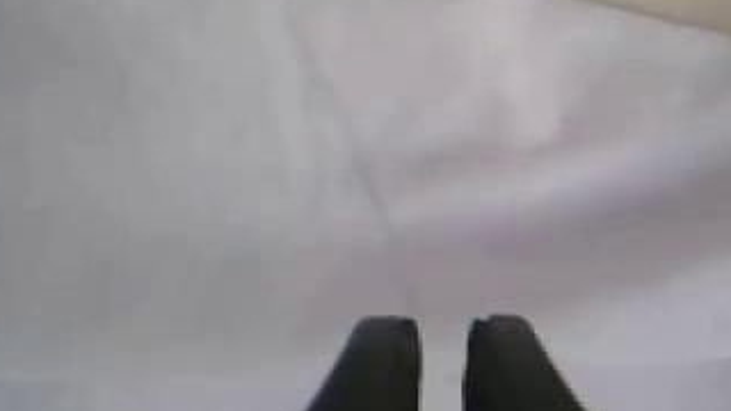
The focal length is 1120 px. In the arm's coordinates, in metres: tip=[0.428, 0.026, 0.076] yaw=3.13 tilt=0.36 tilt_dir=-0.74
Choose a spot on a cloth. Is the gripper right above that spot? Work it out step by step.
Cloth: at (85, 133)
Spot straight below the gripper: (568, 195)
Error right in the image: about -0.103 m
Error up in the image: about 0.006 m
Image right, in the arm's axes = (cos(yaw), sin(yaw)) = (cos(3.13), sin(3.13)) = (-1.000, 0.012)
Image up, in the arm's axes = (-sin(yaw), cos(yaw)) = (-0.012, -1.000)
Move = error right * image right + error up * image up = -0.103 * (-1.000, 0.012) + 0.006 * (-0.012, -1.000) = (0.103, -0.007) m
New position = tip + move = (0.428, 0.026) + (0.103, -0.007) = (0.531, 0.019) m
Distance to move = sqrt(0.103^2 + (-0.007)^2) = 0.103 m
Lined up (within 0.02 m)? 0.103 >= 0.02, so no
